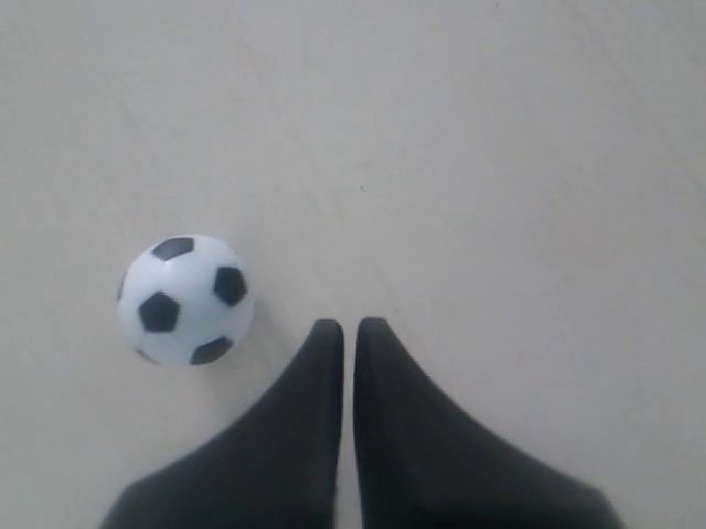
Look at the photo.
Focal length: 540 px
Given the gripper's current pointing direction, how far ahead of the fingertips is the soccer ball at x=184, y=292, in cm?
Close to 1.5 cm.

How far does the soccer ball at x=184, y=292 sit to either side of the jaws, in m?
Around 0.041 m to the left.

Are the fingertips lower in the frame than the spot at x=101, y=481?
No.

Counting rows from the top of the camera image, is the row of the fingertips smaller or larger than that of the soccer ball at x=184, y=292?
The row number is larger for the fingertips.

